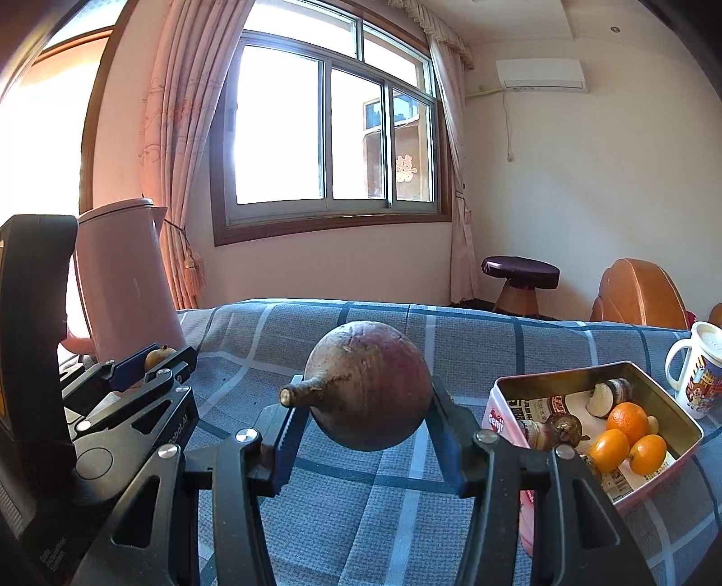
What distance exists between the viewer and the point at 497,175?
6.631ft

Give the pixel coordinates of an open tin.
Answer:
[667,398]

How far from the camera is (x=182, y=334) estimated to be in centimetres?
31.9

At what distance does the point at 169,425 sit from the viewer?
3.30 inches

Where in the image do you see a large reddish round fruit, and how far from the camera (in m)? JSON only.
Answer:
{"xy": [368, 385], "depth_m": 0.085}

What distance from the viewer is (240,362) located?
0.31 m

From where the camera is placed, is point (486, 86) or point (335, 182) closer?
point (335, 182)

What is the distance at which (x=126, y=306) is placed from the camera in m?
0.23

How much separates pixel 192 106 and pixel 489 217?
233.8cm

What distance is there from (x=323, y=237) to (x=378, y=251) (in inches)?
16.54

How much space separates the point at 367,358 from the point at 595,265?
8.157 ft

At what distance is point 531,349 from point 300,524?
0.921ft

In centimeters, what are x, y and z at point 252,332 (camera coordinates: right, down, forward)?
(-14.4, 2.8, 33.6)

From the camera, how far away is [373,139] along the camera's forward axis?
152.9 centimetres

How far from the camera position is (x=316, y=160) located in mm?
1283

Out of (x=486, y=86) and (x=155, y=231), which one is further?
(x=486, y=86)

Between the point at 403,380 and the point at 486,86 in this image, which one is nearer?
the point at 403,380

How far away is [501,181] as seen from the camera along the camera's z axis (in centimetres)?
202.1

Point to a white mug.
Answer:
(696,365)

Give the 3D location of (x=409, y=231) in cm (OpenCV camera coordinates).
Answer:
(30.9, -53.9, 181.2)
